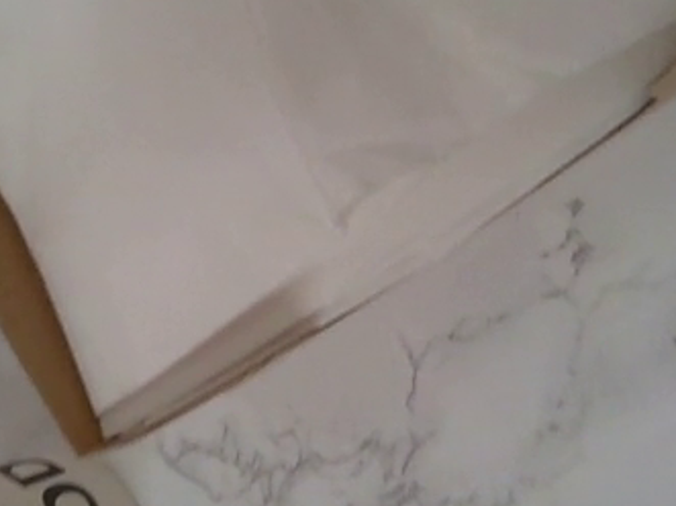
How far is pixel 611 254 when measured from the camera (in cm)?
17.7

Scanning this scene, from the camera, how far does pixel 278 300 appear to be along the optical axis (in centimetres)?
17.0

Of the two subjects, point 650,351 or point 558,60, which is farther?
point 650,351

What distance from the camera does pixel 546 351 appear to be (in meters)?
0.187

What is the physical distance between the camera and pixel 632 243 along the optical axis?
0.175m

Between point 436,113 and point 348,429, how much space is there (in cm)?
10.0

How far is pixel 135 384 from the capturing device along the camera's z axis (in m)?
0.187

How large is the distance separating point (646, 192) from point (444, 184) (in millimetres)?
49

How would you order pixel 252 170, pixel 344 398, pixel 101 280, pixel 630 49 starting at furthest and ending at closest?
pixel 344 398 → pixel 101 280 → pixel 252 170 → pixel 630 49

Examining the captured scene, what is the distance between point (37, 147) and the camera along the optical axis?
0.638 feet

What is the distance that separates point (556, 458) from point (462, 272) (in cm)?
4.8

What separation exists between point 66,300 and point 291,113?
7.9 cm

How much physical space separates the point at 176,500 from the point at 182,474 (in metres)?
0.010

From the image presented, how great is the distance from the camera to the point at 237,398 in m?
0.231

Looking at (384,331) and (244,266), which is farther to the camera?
(384,331)

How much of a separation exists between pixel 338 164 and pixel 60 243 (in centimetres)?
8.0

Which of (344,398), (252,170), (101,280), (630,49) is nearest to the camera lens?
(630,49)

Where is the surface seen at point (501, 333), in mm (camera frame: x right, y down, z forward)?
(38, 19, 191)

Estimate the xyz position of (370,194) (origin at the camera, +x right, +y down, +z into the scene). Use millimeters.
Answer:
(6, -11, 156)

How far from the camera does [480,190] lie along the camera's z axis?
150 mm

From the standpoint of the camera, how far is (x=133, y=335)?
0.612 ft

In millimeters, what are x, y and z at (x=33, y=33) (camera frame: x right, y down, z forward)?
(-72, -52, 188)

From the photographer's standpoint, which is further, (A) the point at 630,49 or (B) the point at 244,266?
(B) the point at 244,266
